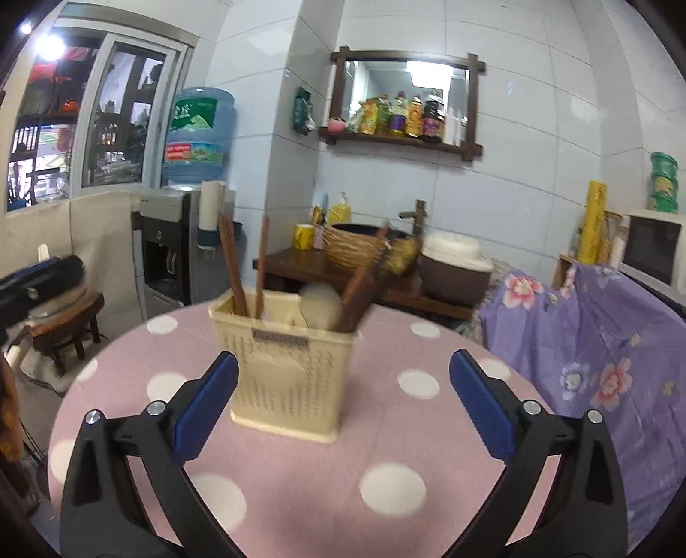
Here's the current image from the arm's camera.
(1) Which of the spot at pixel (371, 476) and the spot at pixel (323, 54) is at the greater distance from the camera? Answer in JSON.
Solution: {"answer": "spot at pixel (323, 54)"}
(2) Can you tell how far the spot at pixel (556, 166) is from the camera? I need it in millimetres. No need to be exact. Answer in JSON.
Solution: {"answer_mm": 851}
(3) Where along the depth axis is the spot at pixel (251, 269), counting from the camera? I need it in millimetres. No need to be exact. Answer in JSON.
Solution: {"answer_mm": 1046}
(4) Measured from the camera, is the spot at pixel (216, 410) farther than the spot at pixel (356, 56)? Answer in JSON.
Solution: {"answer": false}
